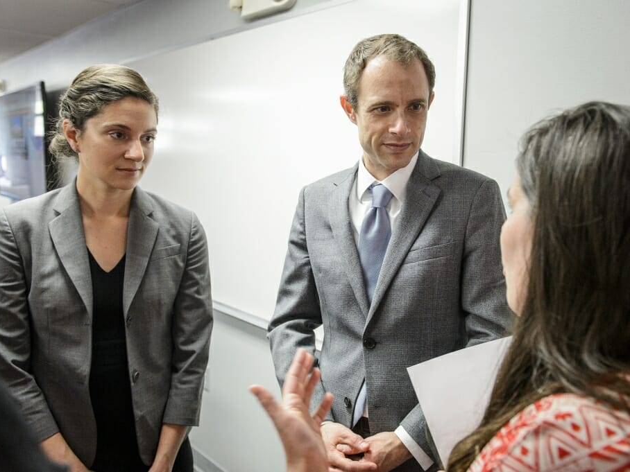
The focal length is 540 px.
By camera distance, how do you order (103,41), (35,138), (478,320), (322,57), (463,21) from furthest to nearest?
(35,138) → (103,41) → (322,57) → (463,21) → (478,320)

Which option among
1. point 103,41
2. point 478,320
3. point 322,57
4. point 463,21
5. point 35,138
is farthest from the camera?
point 35,138

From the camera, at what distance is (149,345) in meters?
1.40

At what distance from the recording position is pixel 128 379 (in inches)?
54.6

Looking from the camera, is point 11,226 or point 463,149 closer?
point 11,226

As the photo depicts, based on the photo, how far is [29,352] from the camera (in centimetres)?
135

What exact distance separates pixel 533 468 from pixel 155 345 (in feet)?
3.53

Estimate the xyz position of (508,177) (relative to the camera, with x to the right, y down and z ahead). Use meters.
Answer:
(0.54, -0.16, 1.50)

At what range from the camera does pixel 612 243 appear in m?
0.59

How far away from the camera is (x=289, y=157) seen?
2.23 m

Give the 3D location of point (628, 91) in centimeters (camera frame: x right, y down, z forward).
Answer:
(74, -34, 126)

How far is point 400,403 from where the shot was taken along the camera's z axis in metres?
1.18

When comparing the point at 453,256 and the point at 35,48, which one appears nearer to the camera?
the point at 453,256

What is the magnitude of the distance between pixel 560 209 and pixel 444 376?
0.50 m

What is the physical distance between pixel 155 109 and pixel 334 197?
1.83 feet

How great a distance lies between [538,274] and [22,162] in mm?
4877

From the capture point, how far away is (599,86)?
131 centimetres

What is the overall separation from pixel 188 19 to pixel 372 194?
1952mm

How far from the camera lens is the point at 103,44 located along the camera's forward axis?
3.55 meters

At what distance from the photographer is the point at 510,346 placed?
0.73 meters

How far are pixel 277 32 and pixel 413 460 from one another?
1.71 m

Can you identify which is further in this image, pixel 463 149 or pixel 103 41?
pixel 103 41

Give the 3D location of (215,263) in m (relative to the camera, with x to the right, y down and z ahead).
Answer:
(-0.52, 0.14, 2.80)
